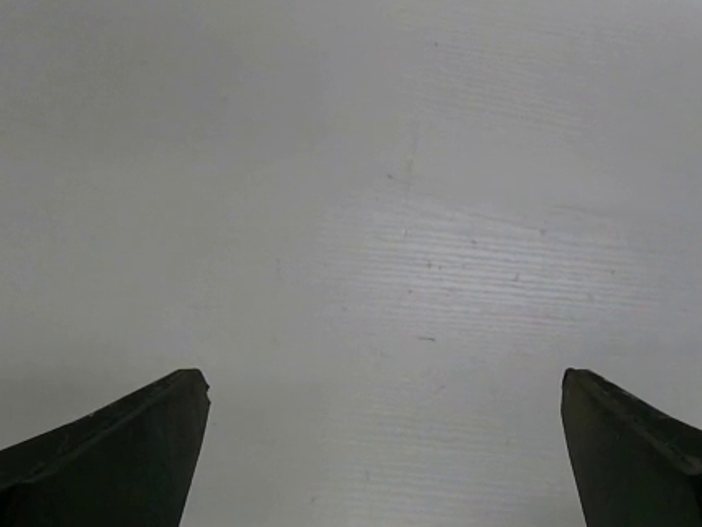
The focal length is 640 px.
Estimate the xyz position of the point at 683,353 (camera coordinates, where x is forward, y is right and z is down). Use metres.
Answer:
(0.392, 0.216, 0.058)

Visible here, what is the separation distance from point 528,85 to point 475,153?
0.06 meters

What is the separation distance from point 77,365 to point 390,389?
0.569 feet

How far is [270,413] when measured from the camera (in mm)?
362

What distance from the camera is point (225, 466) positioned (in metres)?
0.36

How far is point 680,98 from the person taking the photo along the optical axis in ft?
1.32

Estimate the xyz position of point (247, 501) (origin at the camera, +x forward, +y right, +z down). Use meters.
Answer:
(0.356, -0.058, 0.135)

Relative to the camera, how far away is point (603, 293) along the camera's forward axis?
38.9 centimetres

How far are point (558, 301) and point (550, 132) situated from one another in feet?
0.34

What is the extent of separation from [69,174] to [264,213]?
105mm

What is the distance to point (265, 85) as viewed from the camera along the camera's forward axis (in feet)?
1.23

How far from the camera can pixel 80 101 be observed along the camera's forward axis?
1.194ft

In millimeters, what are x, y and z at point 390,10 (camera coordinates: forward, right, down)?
(386, 24, -149)

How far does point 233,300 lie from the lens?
365mm

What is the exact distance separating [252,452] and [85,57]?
235 millimetres

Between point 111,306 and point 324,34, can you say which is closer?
point 111,306

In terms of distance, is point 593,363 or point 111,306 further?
point 593,363

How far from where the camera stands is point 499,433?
37.5cm

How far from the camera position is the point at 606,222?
0.39 meters

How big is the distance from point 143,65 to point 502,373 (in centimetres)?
27.0

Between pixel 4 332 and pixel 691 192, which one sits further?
pixel 691 192
